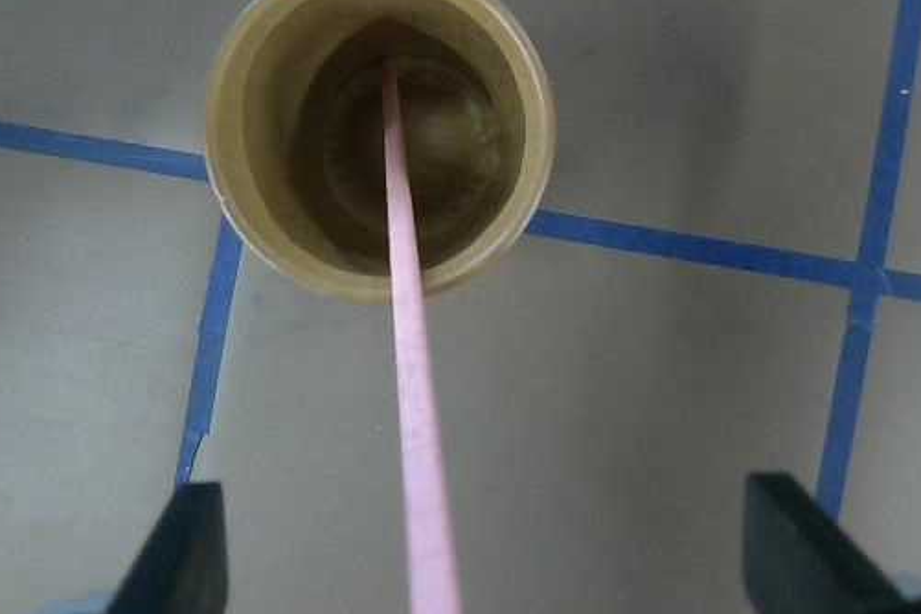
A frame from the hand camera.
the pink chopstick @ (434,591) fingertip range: 1.4 inches
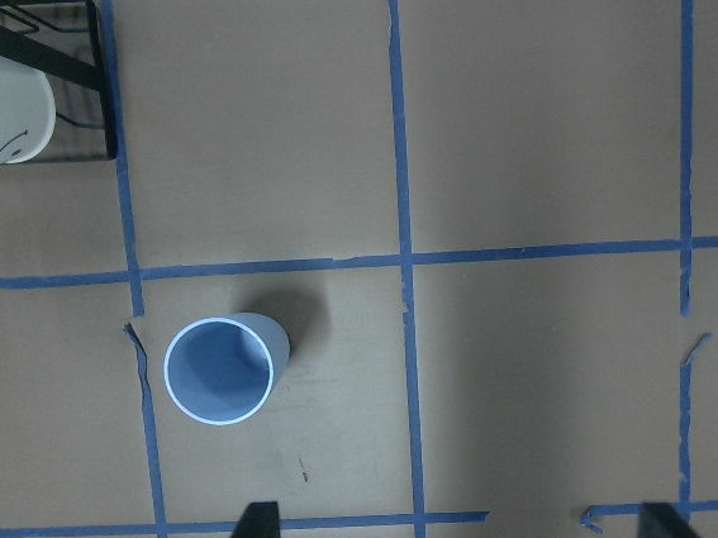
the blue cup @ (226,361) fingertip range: 14.3 inches
